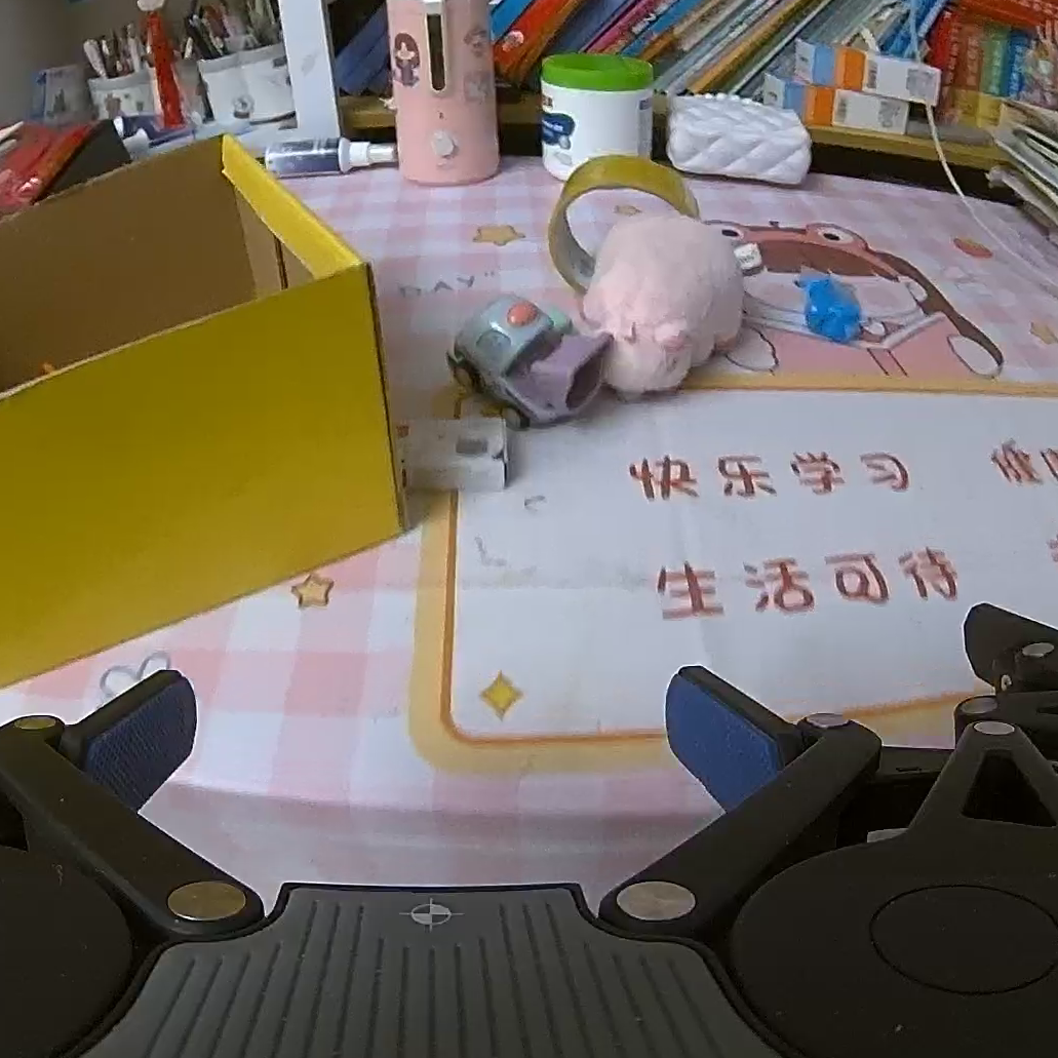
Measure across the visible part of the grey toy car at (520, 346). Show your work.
Real span ≈ 6.3 cm
Opposite edges: (479, 312), (589, 402)
Span in the image = √((589 - 479)² + (402 - 312)²) = 142 px
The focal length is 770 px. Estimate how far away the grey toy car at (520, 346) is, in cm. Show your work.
Distance = focal length × real span / span in the image = 770 × 6.3 / 142 = 34.2 cm
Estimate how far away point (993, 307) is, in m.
0.429
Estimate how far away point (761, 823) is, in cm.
7.1
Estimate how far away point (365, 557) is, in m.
0.299
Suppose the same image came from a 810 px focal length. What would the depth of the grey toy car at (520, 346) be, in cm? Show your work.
Distance = focal length × real span / span in the image = 810 × 6.3 / 142 = 35.9 cm
